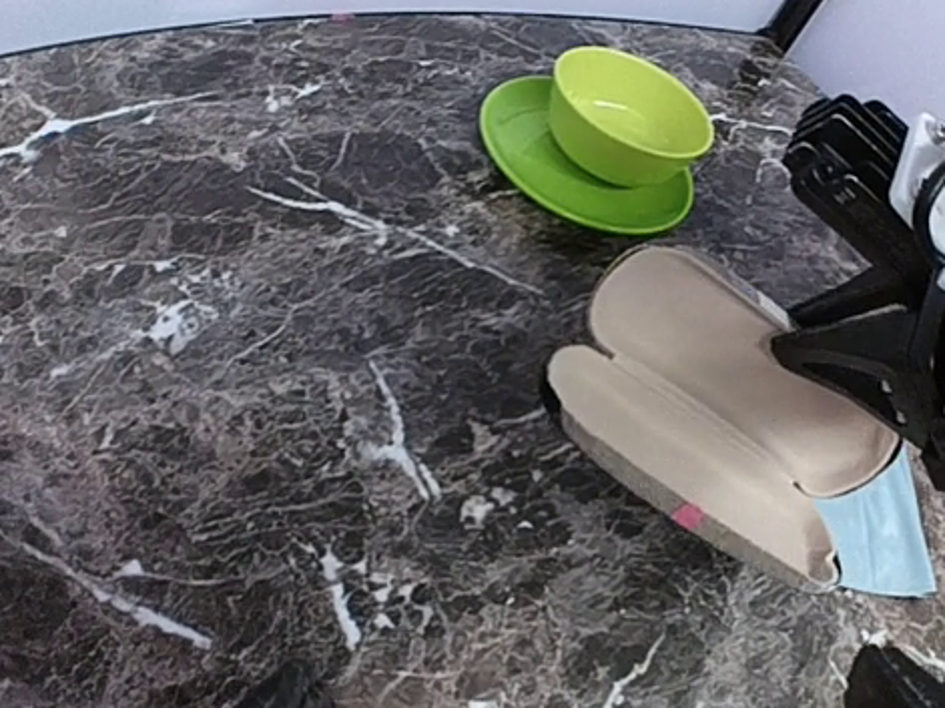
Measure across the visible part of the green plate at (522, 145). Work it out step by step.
True size ≈ 14.5 cm
Edges: (484, 100), (671, 227)
Size in the image = sqrt((671 - 484)^2 + (227 - 100)^2) = 226 px
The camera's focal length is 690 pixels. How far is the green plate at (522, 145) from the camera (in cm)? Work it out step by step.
Distance from the camera = focal length * true size / size in the image = 690 * 14.5 / 226 = 44.3 cm
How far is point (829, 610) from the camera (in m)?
0.321
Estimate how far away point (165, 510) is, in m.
0.227
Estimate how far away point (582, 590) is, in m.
0.280
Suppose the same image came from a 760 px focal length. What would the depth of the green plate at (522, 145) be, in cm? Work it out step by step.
Distance from the camera = focal length * true size / size in the image = 760 * 14.5 / 226 = 48.8 cm
